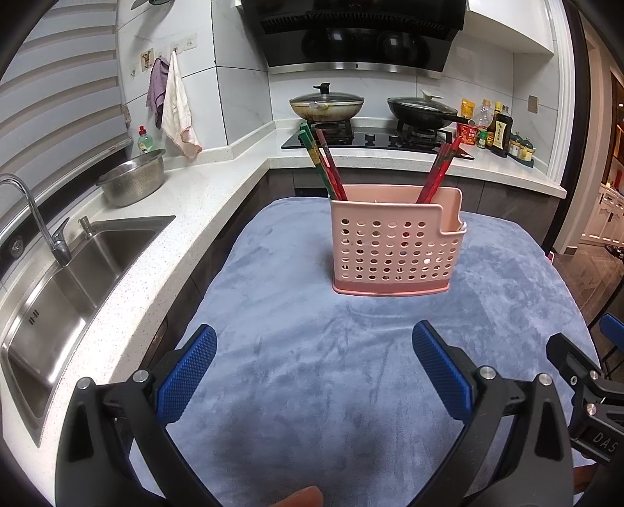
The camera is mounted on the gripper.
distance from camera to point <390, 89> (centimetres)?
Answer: about 99.6 cm
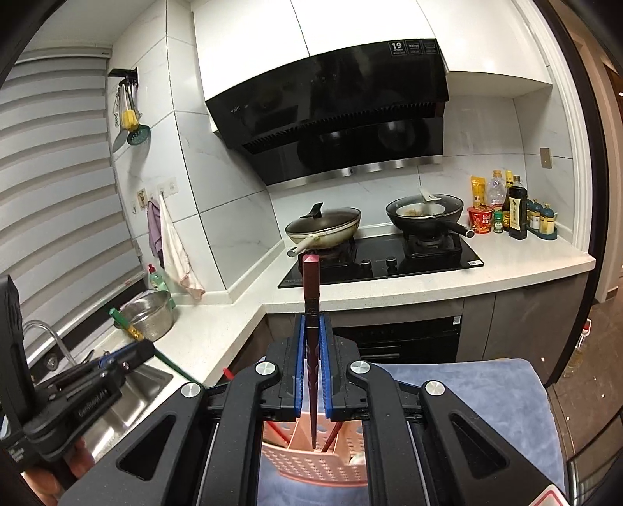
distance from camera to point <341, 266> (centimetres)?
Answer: about 94.4 cm
